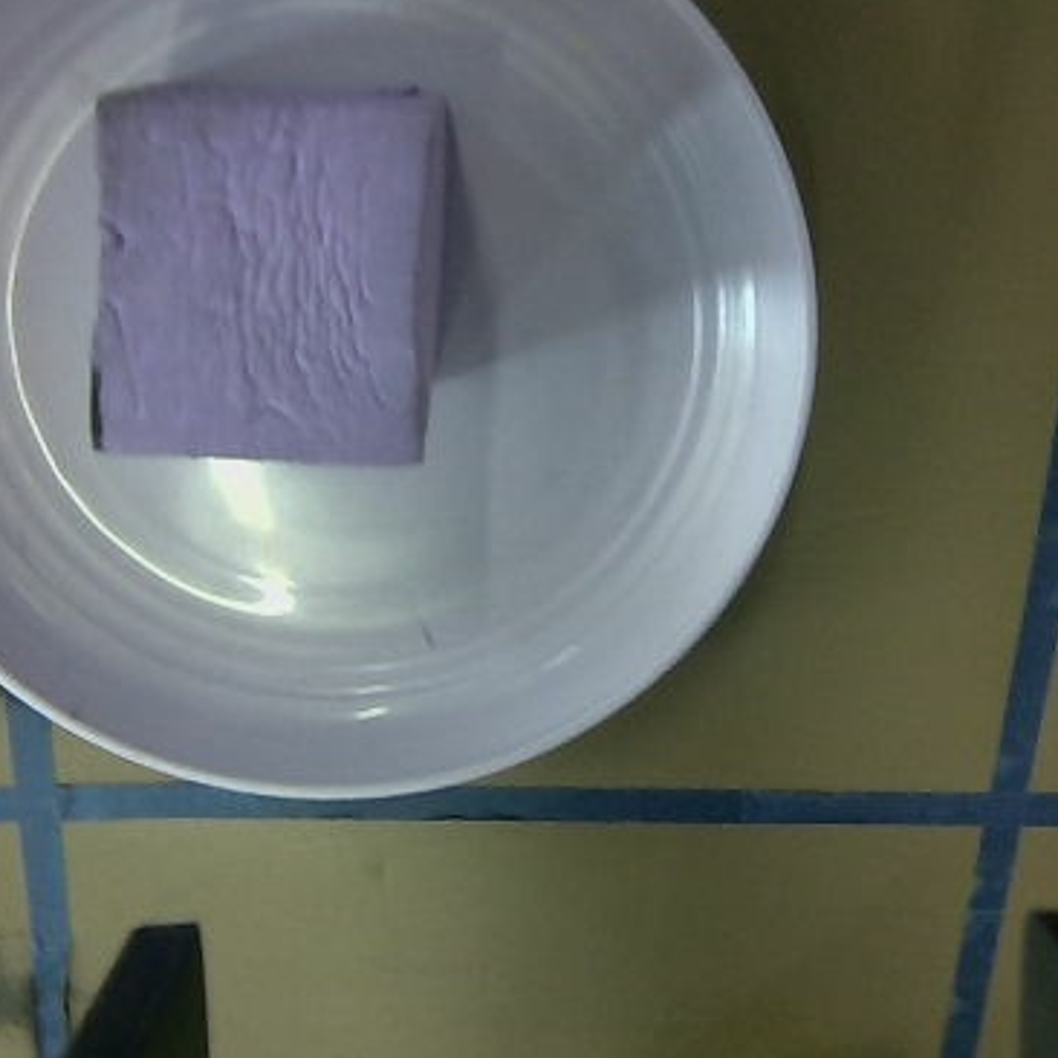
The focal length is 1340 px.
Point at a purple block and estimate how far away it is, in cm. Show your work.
Position in the image: (267, 270)
Opposite edges: (262, 457), (275, 88)
Size in pixels = √((275 - 262)² + (457 - 88)²) = 369 px
Physical size ≈ 6.2 cm
Depth = focal length × physical size / size in pixels = 1340 × 6.2 / 369 = 22.5 cm
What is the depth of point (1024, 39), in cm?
27.6
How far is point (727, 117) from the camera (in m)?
0.262
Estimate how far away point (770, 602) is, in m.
0.315
